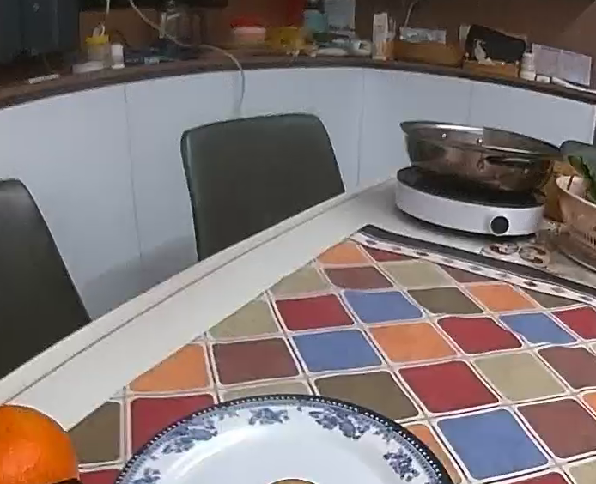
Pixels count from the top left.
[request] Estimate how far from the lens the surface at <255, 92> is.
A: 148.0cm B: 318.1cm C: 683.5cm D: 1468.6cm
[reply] A
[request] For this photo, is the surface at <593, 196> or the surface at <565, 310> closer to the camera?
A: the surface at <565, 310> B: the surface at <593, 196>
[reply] A
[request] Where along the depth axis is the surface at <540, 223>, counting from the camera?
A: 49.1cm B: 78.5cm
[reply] B
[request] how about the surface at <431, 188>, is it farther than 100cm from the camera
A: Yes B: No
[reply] B
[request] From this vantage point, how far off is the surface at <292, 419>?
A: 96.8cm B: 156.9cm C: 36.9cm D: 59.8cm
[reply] C
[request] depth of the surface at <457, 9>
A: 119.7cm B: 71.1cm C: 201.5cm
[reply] C
